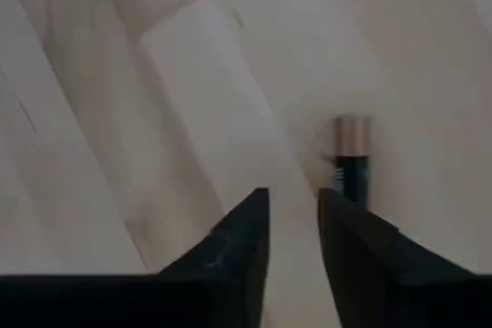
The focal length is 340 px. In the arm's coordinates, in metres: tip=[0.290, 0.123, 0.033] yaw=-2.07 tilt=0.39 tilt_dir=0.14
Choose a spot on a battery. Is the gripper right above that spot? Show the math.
Battery: pixel (352, 164)
Going straight down, the gripper lands at: (308, 179)
Gap right in the picture ≈ 0.018 m
Gap up in the picture ≈ 0.009 m
Picture right, in the arm's axes = (cos(yaw), sin(yaw)) = (cos(-2.07), sin(-2.07)) = (-0.479, -0.878)
Picture up, in the arm's axes = (-sin(yaw), cos(yaw)) = (0.878, -0.479)
Move = gap right × picture right + gap up × picture up = 0.018 × (-0.479, -0.878) + 0.009 × (0.878, -0.479) = (-0.001, -0.020) m
New position = tip + move = (0.290, 0.123) + (-0.001, -0.020) = (0.289, 0.103) m
Length of the move = √((-0.001)² + (-0.020)²) = 0.02002 m
Lined up (within 0.02 m)? 0.02002 ≥ 0.02, so no
